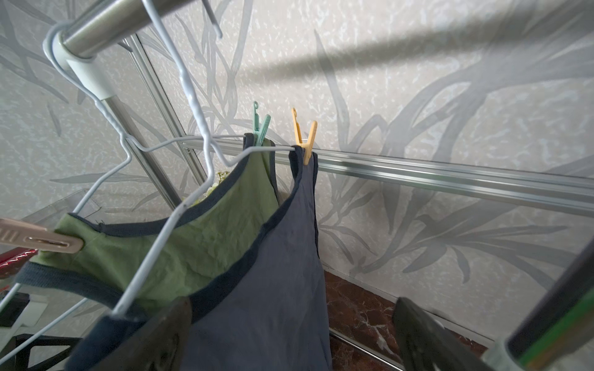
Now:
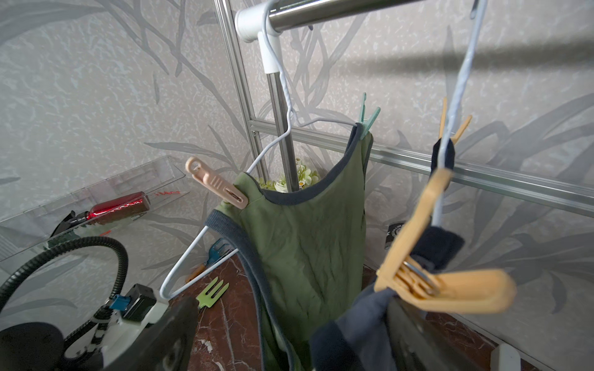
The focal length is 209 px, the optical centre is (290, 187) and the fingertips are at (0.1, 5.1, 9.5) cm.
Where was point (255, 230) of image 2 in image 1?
[109, 270]
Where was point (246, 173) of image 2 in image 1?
[69, 215]
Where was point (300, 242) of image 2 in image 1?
[189, 267]
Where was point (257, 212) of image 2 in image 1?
[102, 252]
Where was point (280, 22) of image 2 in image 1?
[79, 47]
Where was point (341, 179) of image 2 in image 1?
[234, 192]
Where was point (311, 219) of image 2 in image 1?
[201, 240]
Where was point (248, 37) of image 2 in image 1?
[64, 65]
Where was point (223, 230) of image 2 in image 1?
[40, 282]
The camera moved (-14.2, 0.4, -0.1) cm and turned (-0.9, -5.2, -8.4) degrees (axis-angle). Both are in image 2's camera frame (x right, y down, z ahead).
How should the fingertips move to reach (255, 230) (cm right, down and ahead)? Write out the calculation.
Match in image 1: (109, 270)
Lens distortion: small
With the camera's turn undone = (109, 270) rotated by (0.9, 5.2, 8.4) degrees = (132, 237)
Shift in x = 132 - 255 = -123 px
Pixels from centre = 132 - 290 = -158 px
Depth = (focal length * move right - pixels from centre * move ahead) / shift = (209 * (-14.2) - (-158) * (-0.1)) / (-123) = (-2967.8 - 15.8) / (-123) = -2983.6 / (-123) = 24.3 cm
Right of the camera: about -4.0 cm
Down from the camera: about 4.7 cm
Offset = (right, down, depth) - fingertips = (-4.0, 4.7, 24.3) - (0.1, 5.1, 9.5) = (-4.1, -0.4, 14.8) cm
Would closing now pinch that exact spot? no
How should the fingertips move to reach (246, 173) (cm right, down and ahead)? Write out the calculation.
Match in image 1: (69, 215)
Lens distortion: small
With the camera's turn undone = (69, 215) rotated by (0.9, 5.2, 8.4) degrees = (105, 181)
Shift in x = 105 - 246 = -141 px
Pixels from centre = 105 - 290 = -185 px
Depth = (focal length * move right - pixels from centre * move ahead) / shift = (209 * (-14.2) - (-185) * (-0.1)) / (-141) = (-2967.8 - 18.5) / (-141) = -2986.3 / (-141) = 21.2 cm
Right of the camera: about -4.5 cm
Down from the camera: about -1.2 cm
Offset = (right, down, depth) - fingertips = (-4.5, -1.2, 21.2) - (0.1, 5.1, 9.5) = (-4.6, -6.3, 11.7) cm
Would closing now pinch that exact spot? no
